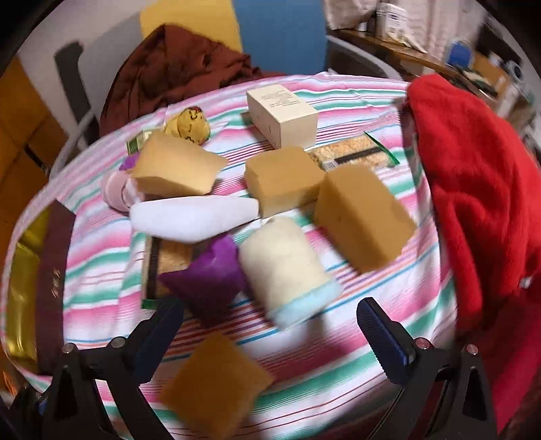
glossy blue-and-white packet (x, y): glossy blue-and-white packet not found
